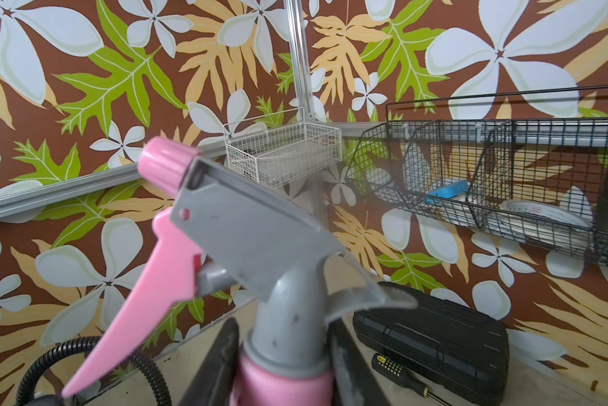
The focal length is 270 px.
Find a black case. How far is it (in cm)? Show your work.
Position in the image: (446, 340)
Edges: (419, 373), (456, 303)
Size in pixels = √((456 − 419)² + (373 − 303)²) = 79 px
Real size ≈ 14.5 cm
Distance from the camera = focal length × real size ÷ size in pixels = 270 × 14.5 ÷ 79 = 49.6 cm
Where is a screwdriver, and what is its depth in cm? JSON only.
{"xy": [387, 367], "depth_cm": 48.7}
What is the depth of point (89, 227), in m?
0.557
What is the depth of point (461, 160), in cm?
50.2
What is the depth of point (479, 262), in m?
0.536
